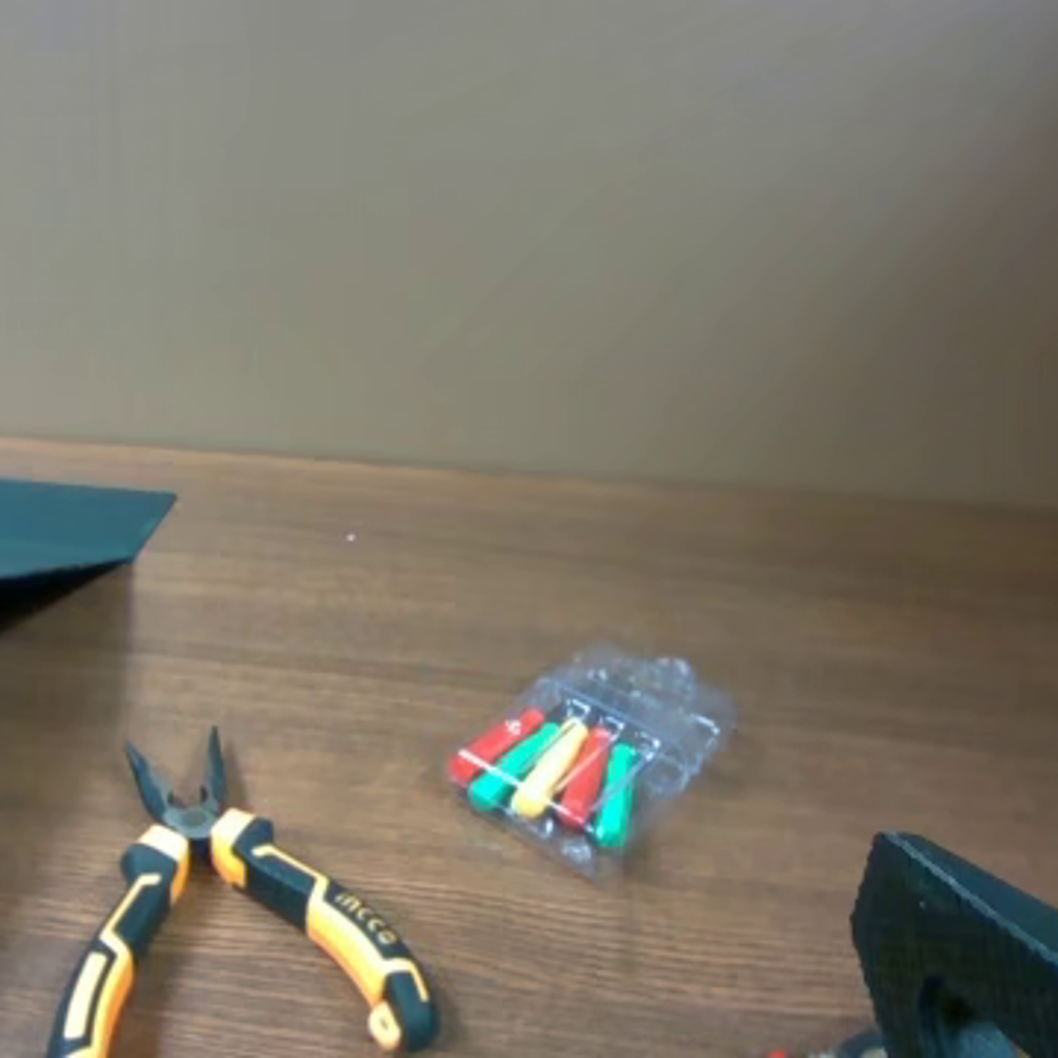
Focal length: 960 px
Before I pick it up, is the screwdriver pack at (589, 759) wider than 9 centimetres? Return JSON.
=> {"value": false}
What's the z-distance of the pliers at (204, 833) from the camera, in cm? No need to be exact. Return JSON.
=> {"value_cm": 32}
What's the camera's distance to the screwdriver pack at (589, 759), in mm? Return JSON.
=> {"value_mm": 360}
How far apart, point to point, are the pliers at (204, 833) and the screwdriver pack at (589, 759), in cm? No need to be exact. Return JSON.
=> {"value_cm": 14}
